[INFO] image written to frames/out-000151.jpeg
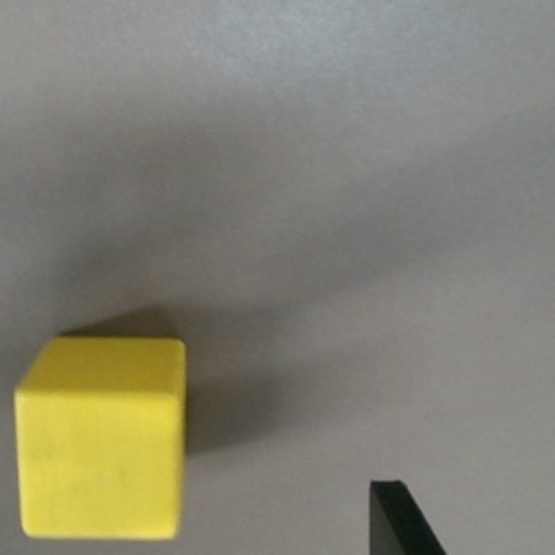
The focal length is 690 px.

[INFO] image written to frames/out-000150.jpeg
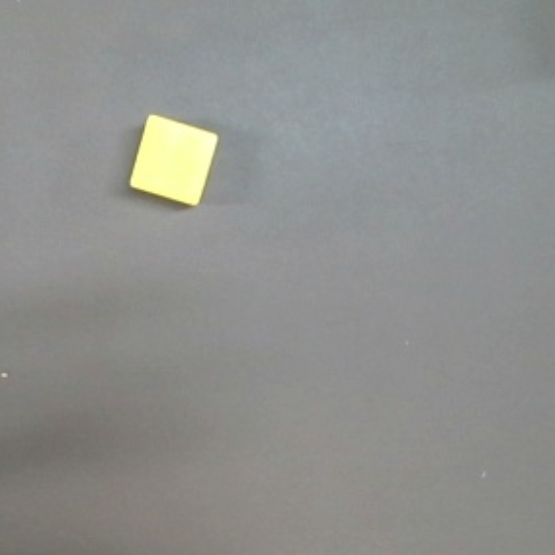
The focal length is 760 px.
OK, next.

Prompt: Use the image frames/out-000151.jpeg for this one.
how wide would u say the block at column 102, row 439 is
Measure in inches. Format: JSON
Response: {"value_in": 2.0}

